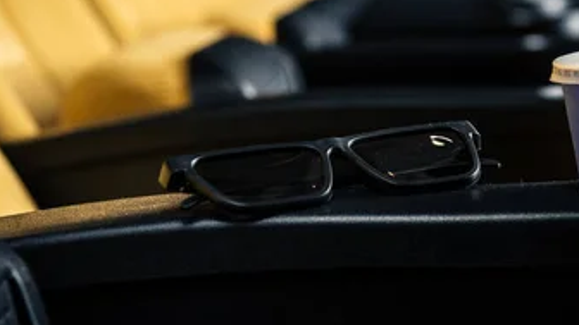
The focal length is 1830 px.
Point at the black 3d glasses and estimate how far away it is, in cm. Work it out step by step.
Position in the image: (316, 165)
Endpoints: (161, 183), (478, 152)
Apparent span = √((478 − 161)² + (183 − 152)²) = 319 px
Real span ≈ 14.2 cm
Distance from the camera = focal length × real span / apparent span = 1830 × 14.2 / 319 = 81.5 cm
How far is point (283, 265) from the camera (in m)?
0.778
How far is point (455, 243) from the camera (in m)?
0.765
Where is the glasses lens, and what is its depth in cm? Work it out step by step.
Position in the image: (266, 174)
Endpoints: (199, 174), (324, 174)
Apparent span = 324 − 199 = 125 px
Real span ≈ 5.6 cm
Distance from the camera = focal length × real span / apparent span = 1830 × 5.6 / 125 = 82.0 cm
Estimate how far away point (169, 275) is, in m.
0.786
